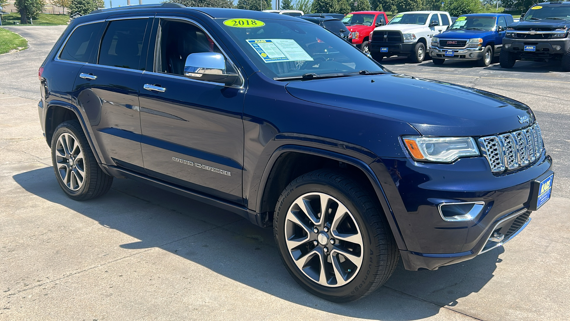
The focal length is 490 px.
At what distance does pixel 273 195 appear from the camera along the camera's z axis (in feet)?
11.0

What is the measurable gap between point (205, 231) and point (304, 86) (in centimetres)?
167

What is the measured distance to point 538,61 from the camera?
16.5m

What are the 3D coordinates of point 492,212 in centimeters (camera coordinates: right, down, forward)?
(111, 28, 265)

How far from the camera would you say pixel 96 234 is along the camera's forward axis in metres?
4.09

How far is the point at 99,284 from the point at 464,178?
2.39m

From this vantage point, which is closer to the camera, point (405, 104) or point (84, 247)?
point (405, 104)

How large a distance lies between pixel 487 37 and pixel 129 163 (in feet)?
49.5

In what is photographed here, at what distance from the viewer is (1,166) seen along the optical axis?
6137mm

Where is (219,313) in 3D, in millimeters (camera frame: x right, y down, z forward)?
(-389, 909, 2930)

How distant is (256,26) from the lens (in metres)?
3.80

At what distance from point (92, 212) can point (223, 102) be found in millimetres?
2039

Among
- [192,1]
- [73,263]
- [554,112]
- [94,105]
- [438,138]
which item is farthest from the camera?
[192,1]

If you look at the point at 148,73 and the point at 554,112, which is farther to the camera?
the point at 554,112

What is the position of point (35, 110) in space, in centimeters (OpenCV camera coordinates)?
(-506, -102, 998)

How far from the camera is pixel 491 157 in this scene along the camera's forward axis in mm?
2711

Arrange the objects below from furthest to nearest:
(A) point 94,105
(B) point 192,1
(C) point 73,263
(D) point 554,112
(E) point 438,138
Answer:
(B) point 192,1 > (D) point 554,112 > (A) point 94,105 > (C) point 73,263 > (E) point 438,138

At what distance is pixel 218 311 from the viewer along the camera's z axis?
9.66ft

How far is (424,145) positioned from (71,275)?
250 cm

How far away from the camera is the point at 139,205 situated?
15.8 ft

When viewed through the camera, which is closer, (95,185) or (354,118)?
(354,118)

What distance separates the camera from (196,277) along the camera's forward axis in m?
3.37

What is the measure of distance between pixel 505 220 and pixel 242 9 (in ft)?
8.57
